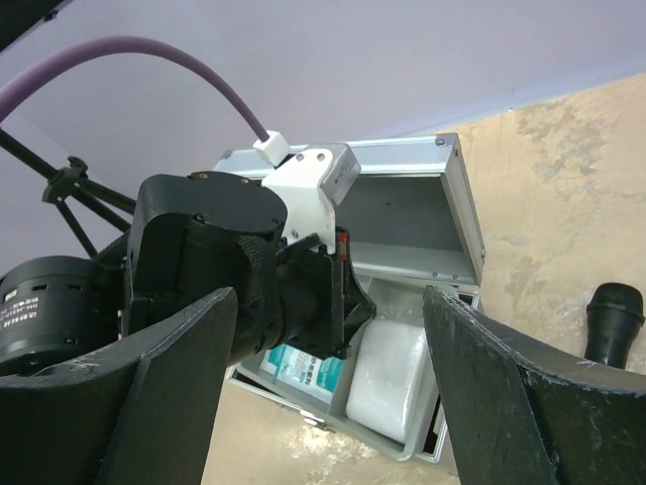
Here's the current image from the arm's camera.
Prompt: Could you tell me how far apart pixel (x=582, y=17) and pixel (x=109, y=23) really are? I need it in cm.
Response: 73.1

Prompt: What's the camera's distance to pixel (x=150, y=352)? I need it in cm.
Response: 8.5

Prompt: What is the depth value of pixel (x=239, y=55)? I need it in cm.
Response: 66.7

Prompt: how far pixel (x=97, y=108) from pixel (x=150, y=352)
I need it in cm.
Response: 88.1

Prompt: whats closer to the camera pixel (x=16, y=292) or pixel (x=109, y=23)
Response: pixel (x=16, y=292)

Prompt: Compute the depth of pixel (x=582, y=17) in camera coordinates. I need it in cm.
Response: 56.1

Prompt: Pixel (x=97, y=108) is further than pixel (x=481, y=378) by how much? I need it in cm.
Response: 69.9

